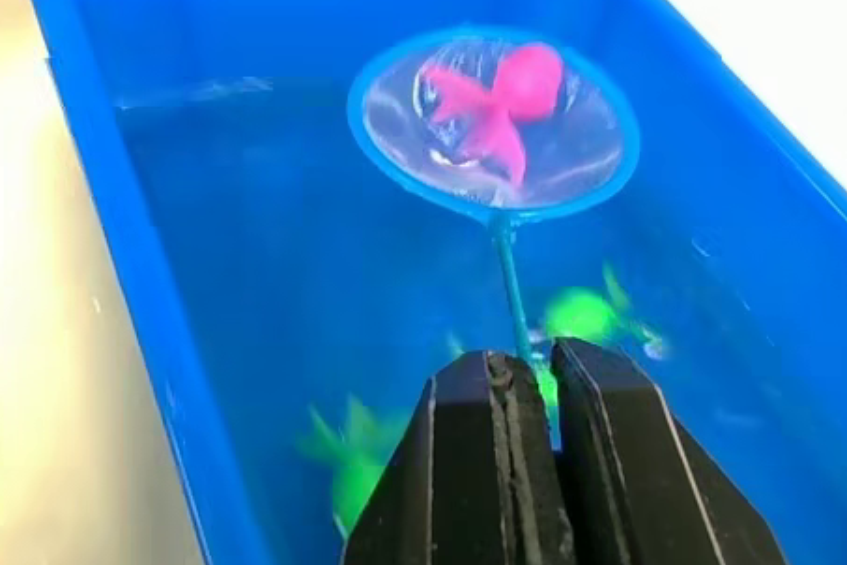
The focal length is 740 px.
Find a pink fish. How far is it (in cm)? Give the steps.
Pixel: (522, 96)
Edges: (427, 69), (538, 119)
Apparent span = √((538 − 427)² + (119 − 69)²) = 122 px
True span ≈ 3.3 cm
Distance = focal length × true span ÷ apparent span = 740 × 3.3 ÷ 122 = 20.0 cm
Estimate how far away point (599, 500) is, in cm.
6.4
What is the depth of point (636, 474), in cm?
6.5
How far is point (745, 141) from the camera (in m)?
0.250
